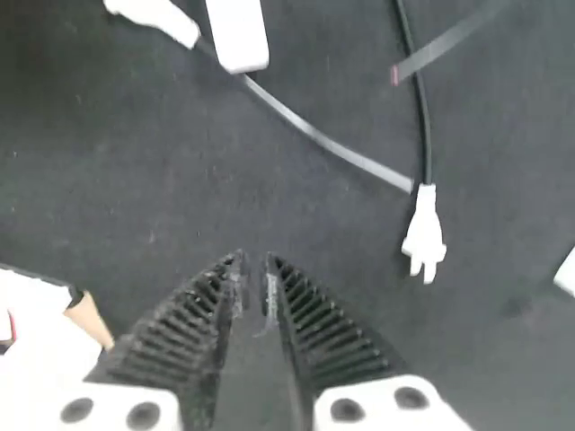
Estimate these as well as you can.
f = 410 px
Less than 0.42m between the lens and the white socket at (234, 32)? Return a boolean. true
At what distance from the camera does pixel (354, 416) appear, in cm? The camera is 7.6cm from pixel (354, 416).
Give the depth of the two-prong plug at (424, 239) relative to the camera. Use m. The camera is 0.240m from the two-prong plug at (424, 239).
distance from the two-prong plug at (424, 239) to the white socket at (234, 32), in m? Best guess: 0.153m.
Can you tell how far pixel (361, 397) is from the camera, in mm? Somewhere near 76mm.
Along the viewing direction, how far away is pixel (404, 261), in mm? Its depth is about 253mm.
